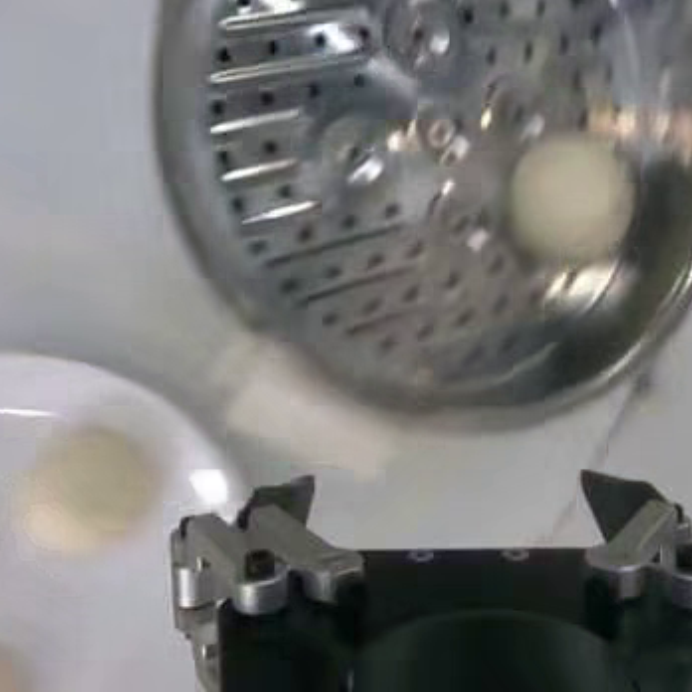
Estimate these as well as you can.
Tell me how wide the single baozi at (571, 189) is. A rough figure will do.
about 67 millimeters
Measure the straight-line distance from the single baozi at (571, 189) to the plate at (0, 408). A rough figure will do.
about 375 millimeters
Camera distance of the single baozi at (571, 189)? A rough figure will do.
about 357 millimeters
